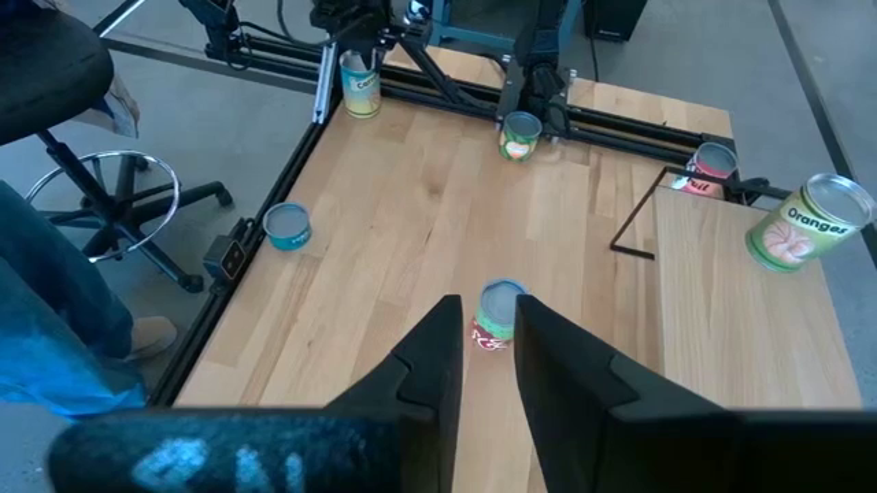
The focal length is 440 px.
Prompt: If a radar at the camera scanned the scene, which of the green can @ 826,211 or the pink-labelled can @ 714,158 would give the shorter echo delay?
Response: the green can

Prompt: Stretching a string straight from the camera to each, which of the green-labelled can @ 522,125 or the green can @ 826,211 needs more string?
Response: the green-labelled can

Prompt: Which way does the pink-labelled can @ 714,158 slide in the picture if it's pulled away from the green-labelled can @ 522,125, right or left?
Response: right

Prompt: To carry the green-labelled can @ 522,125 over to the green can @ 826,211, should the arm head toward the left side of the frame?
Response: no

